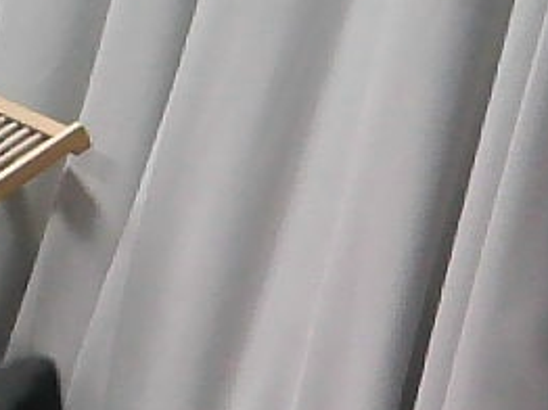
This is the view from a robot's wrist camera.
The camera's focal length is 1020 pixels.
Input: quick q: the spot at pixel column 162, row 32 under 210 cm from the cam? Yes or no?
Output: yes
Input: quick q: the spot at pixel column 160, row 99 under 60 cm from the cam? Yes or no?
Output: no
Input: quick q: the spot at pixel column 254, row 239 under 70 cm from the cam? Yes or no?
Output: no
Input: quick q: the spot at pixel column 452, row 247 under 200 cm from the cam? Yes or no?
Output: yes
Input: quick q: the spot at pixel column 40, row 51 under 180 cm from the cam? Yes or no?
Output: yes
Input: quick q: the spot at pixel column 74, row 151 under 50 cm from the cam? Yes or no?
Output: no
